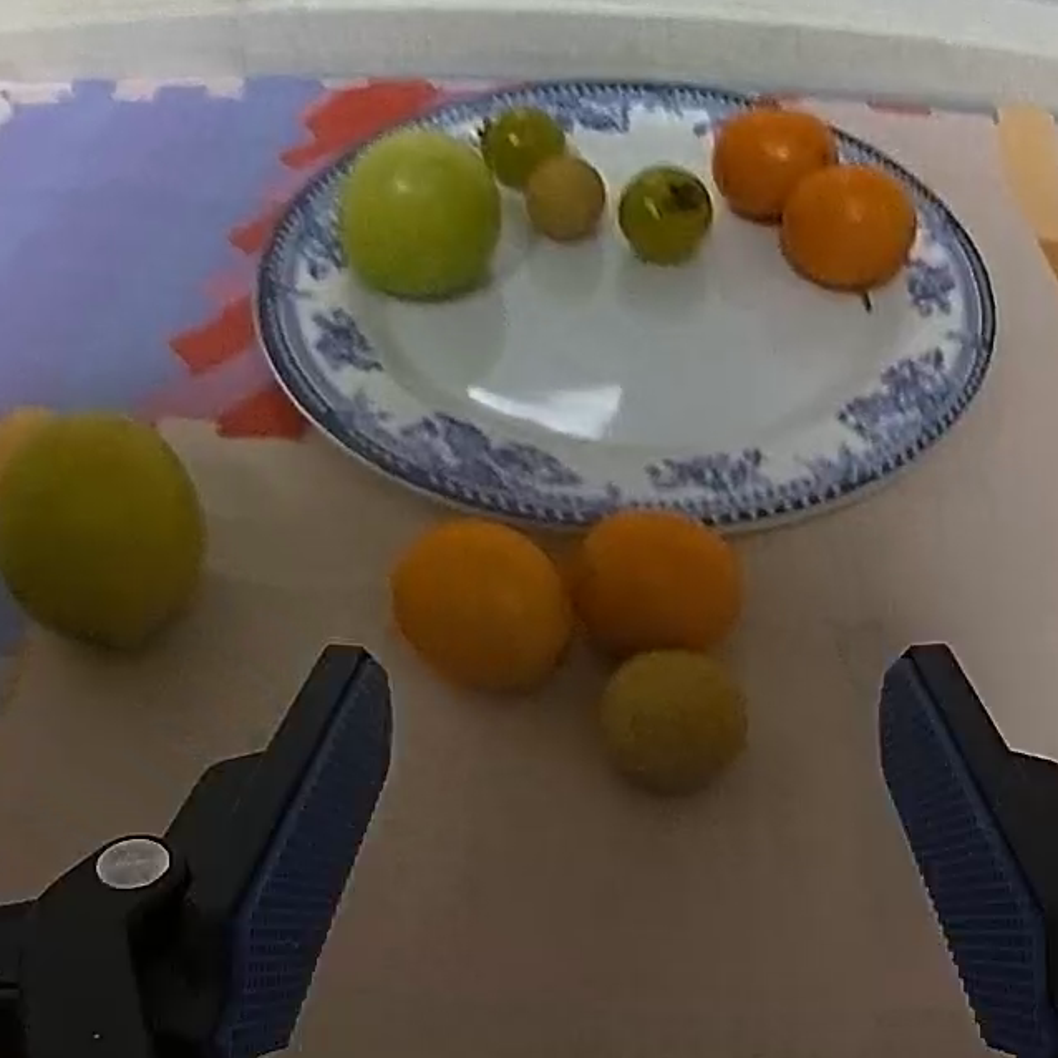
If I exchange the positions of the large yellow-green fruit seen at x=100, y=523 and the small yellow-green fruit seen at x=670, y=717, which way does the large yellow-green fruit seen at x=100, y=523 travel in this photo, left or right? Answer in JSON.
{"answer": "right"}
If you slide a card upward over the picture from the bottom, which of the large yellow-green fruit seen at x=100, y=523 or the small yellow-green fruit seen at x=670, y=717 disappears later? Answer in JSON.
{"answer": "the large yellow-green fruit"}
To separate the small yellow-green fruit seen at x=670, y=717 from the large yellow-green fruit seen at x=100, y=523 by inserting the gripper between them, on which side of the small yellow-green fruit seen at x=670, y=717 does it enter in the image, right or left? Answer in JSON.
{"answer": "left"}
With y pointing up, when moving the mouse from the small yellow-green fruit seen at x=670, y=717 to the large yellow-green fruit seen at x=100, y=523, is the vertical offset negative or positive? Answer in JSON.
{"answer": "positive"}
